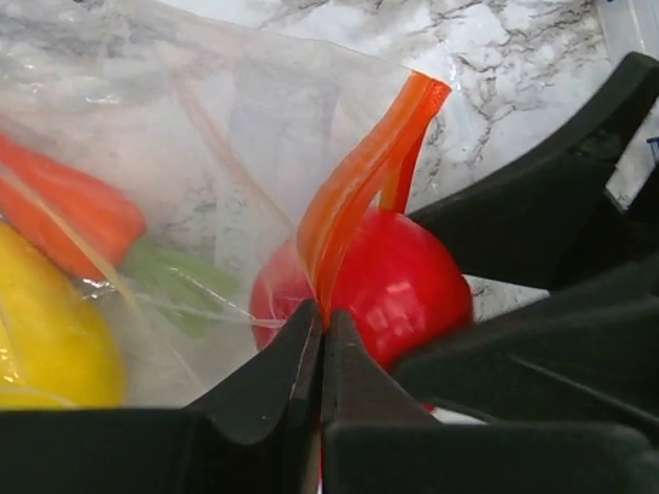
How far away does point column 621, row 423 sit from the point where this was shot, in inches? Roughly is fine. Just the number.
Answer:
6
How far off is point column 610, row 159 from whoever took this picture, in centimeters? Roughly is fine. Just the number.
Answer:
20
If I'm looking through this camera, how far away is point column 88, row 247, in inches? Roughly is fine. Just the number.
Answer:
10
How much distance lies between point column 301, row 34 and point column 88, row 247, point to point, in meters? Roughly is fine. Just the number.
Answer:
0.16
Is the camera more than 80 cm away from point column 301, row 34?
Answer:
No
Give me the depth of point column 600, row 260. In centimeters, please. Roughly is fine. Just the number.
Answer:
21
